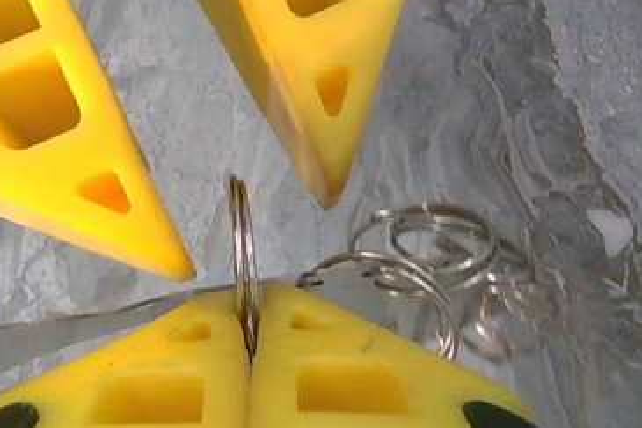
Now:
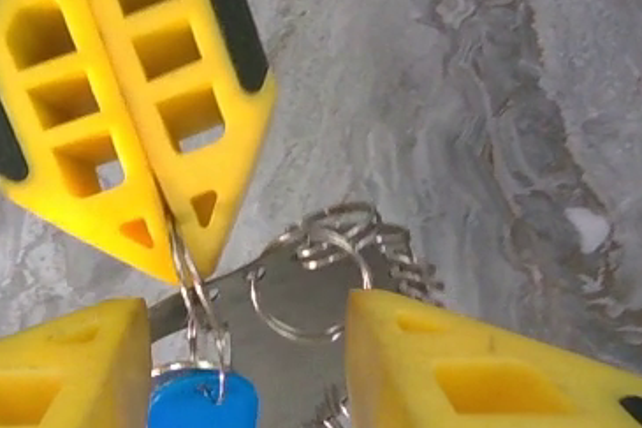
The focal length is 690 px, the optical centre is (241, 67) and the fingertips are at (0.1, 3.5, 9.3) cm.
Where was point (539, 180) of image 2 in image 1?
[557, 181]
